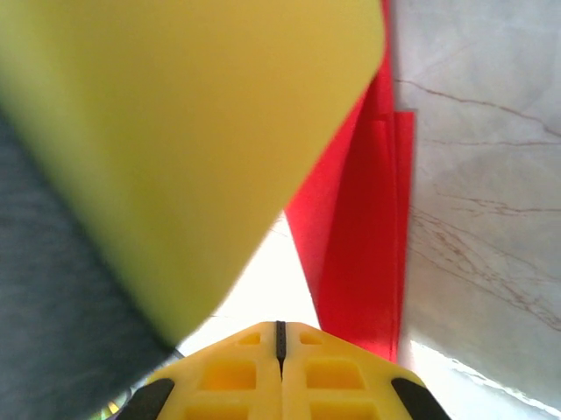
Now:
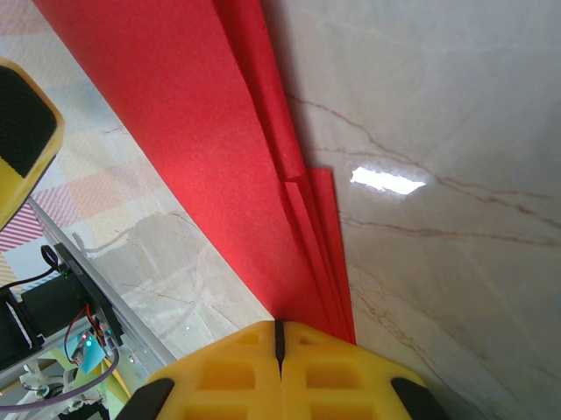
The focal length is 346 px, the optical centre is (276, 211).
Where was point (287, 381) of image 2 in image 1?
on the gripper
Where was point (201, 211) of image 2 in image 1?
[310, 216]
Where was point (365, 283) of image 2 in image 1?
[513, 271]
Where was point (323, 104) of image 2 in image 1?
[490, 101]
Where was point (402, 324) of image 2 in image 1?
[559, 309]
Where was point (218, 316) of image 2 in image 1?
hidden
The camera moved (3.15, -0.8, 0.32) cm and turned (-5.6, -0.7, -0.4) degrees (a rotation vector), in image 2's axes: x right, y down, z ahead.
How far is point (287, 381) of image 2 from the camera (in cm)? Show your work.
Same point in image 1: it moves with the camera, so can't triangulate
Depth by eye ≈ 6.2 cm
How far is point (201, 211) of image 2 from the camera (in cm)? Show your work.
Same point in image 1: (310, 216)
Lens distortion: small
With the camera's turn undone = (310, 216) rotated by (5.6, 0.7, 0.4) degrees = (314, 182)
Shift in x = 314 − 201 = 113 px
Pixels from centre = 314 − 276 = 38 px
Depth = (focal length × move right − pixels from centre × move ahead) / shift = (346 × 3.15 − 38 × 0.32) / 113 = (1089.9 − 12.16) / 113 = 1077.74 / 113 = 9.5 cm
